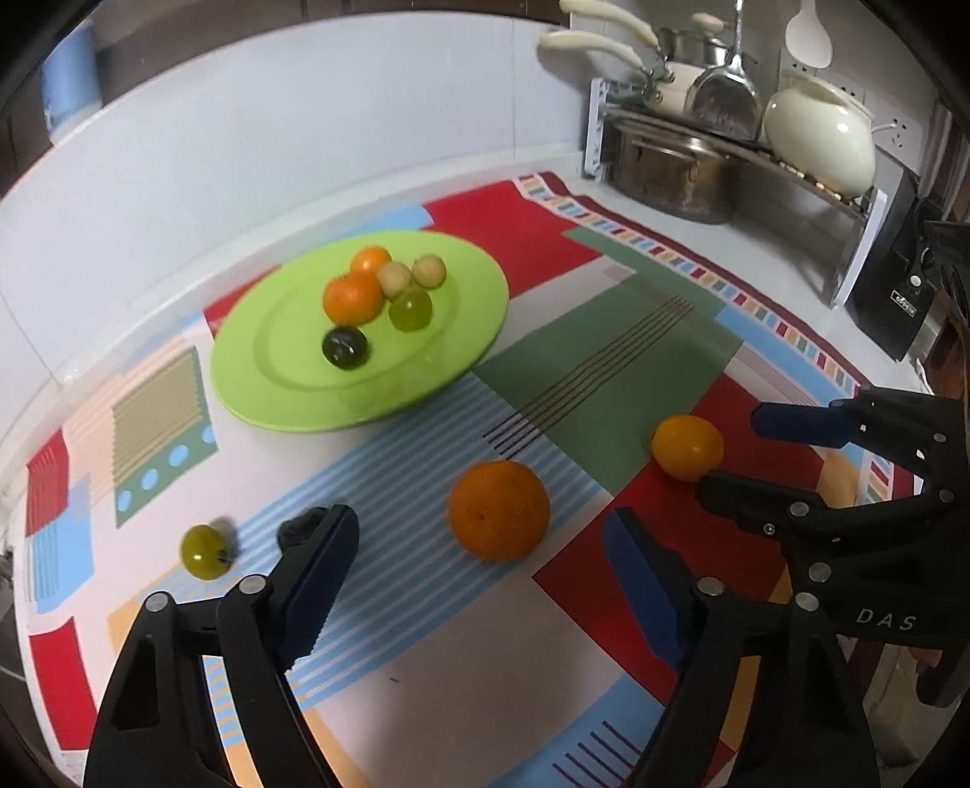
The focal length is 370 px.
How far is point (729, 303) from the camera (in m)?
0.265
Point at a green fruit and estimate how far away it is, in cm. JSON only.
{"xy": [204, 548], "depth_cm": 12.9}
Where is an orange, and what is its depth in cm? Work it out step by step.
Position in the image: (500, 510)
Edges: (448, 510), (550, 510)
Size in the image = 550 - 448 = 102 px
Actual size: about 3.9 cm
Distance from the camera = focal length * actual size / size in the image = 370 * 3.9 / 102 = 14.1 cm
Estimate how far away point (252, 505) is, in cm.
16.6
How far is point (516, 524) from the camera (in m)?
0.130
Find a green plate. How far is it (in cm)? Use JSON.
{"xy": [274, 379], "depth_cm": 20.9}
